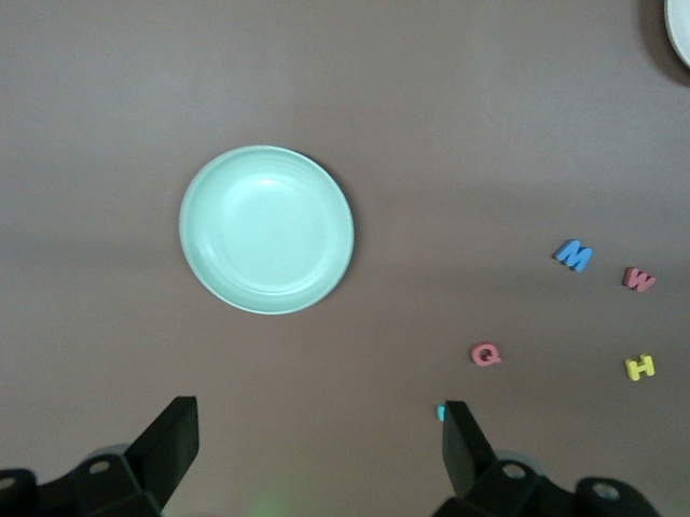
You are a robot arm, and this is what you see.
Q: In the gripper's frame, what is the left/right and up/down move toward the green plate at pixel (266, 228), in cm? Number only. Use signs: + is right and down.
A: -8.9, -7.3
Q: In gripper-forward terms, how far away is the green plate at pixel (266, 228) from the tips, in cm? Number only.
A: 34.8
